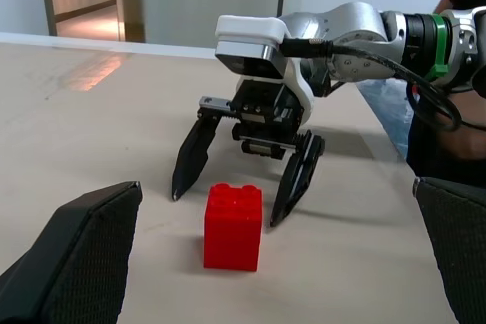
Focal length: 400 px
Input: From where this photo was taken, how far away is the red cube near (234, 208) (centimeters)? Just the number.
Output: 21.2
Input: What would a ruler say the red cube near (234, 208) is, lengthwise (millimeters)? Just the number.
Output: 46
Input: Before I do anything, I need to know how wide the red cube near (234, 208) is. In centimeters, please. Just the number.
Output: 3.0
